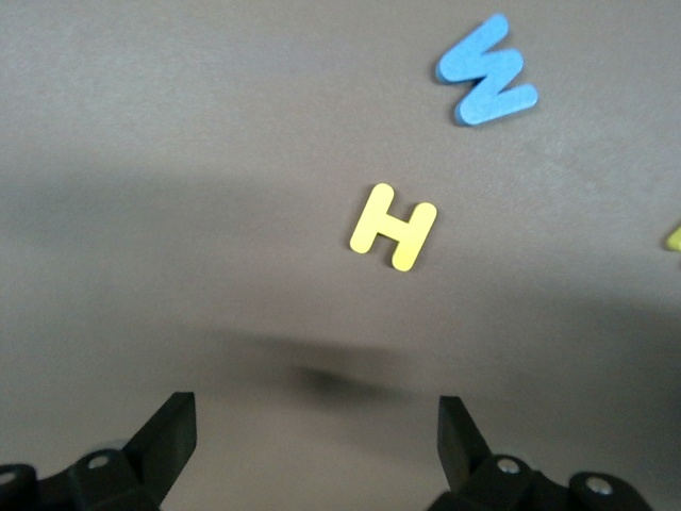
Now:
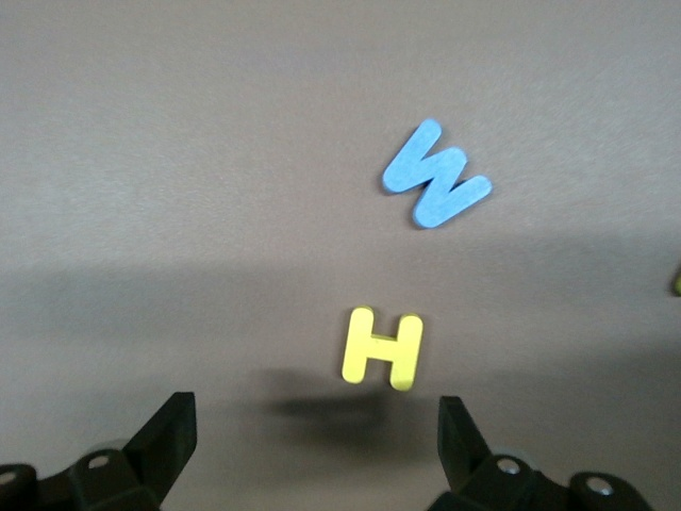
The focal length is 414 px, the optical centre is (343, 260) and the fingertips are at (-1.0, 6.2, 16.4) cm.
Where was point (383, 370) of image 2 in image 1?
[388, 247]
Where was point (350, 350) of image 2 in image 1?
[363, 222]
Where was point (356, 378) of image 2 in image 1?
[363, 249]
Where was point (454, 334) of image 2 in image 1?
[461, 234]
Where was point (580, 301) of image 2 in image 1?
[582, 234]
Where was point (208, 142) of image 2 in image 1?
out of view
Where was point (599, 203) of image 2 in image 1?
[628, 146]
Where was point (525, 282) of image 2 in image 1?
[538, 203]
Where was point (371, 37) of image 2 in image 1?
out of view
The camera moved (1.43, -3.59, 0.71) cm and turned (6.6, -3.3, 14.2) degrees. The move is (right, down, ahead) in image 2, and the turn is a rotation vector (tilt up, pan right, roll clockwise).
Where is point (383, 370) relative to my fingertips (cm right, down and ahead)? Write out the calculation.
Match in image 1: (388, 247)
Lens distortion: small
With the camera's turn undone = (388, 247) rotated by (-6.6, 3.3, -14.2) degrees = (413, 281)
Parallax in y = 281 - 370 = -89 px
Pixels from centre = 281 - 260 = 21 px
Depth = (focal length * move down - pixels from centre * move ahead) / parallax = (414 * (-3.59) - 21 * 0.71) / (-89) = (-1486.26 - 14.91) / (-89) = -1501.17 / (-89) = 16.9 cm
Right of the camera = (x - centre x) * depth / focal length = (383 - 343) * 16.9 / 414 = 1.6 cm
Down from the camera = (y - centre y) * depth / focal length = (370 - 260) * 16.9 / 414 = 4.5 cm
Offset = (right, down, depth) - fingertips = (1.6, 4.5, 16.9) - (-1.0, 6.2, 16.4) = (2.6, -1.7, 0.5) cm
Between the fingers? maybe
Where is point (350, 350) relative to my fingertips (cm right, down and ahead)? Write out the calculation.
Match in image 1: (363, 222)
Lens distortion: small
With the camera's turn undone = (363, 222) rotated by (-6.6, 3.3, -14.2) degrees = (383, 263)
Parallax in y = 263 - 350 = -87 px
Pixels from centre = 263 - 260 = 3 px
Depth = (focal length * move down - pixels from centre * move ahead) / parallax = (414 * (-3.59) - 3 * 0.71) / (-87) = (-1486.26 - 2.13) / (-87) = -1488.39 / (-87) = 17.1 cm
Right of the camera = (x - centre x) * depth / focal length = (350 - 343) * 17.1 / 414 = 0.3 cm
Down from the camera = (y - centre y) * depth / focal length = (350 - 260) * 17.1 / 414 = 3.7 cm
Offset = (right, down, depth) - fingertips = (0.3, 3.7, 17.1) - (-1.0, 6.2, 16.4) = (1.3, -2.5, 0.7) cm
Between the fingers? no
